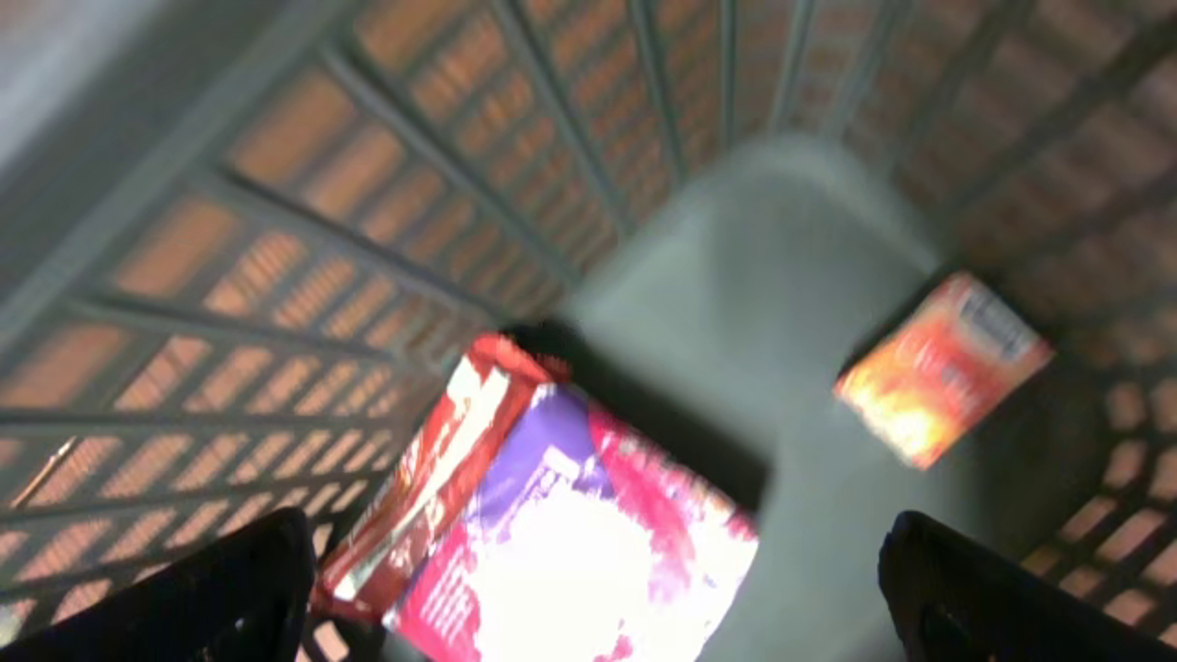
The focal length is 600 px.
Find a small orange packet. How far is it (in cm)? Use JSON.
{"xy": [962, 352], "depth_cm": 25.7}
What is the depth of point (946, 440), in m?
0.253
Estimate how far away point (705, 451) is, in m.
0.304
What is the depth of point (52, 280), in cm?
11.2
